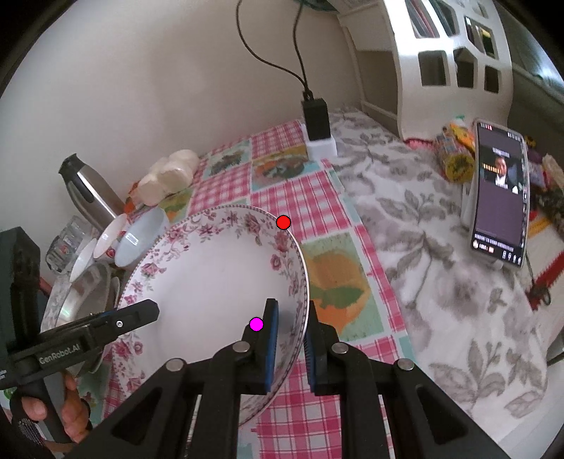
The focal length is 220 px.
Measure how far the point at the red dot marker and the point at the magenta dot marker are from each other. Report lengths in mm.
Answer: 186 millimetres.
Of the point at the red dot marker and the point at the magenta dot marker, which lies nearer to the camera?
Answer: The point at the magenta dot marker.
